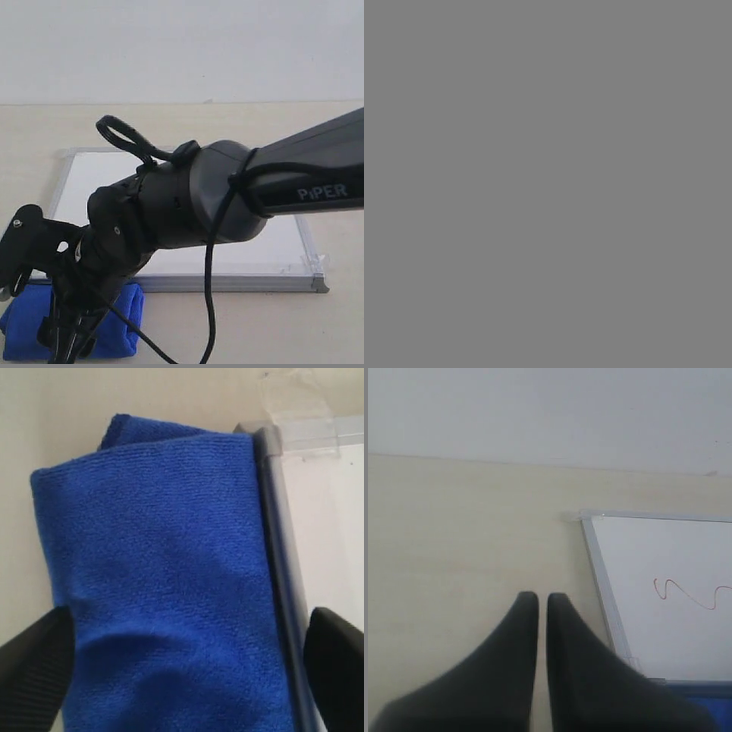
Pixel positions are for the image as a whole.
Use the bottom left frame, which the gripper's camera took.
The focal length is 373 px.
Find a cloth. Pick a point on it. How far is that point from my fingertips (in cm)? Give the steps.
Where the fingertips would meet: pixel (195, 633), depth ~ 12.0 cm
Cloth: pixel (162, 594), depth ~ 11.6 cm
Forward = object depth - fingertip depth = 11.6 - 12.0 = -0.4 cm
Right of the fingertips ~ -1.1 cm
Down from the fingertips ~ -1.3 cm
Straight-line distance = sqrt(forward**2 + right**2 + down**2) = sqrt((-0.4)**2 + (-1.1)**2 + (-1.3)**2) = 1.7 cm
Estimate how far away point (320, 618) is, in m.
0.11
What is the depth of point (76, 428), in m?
0.15
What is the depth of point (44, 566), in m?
0.14
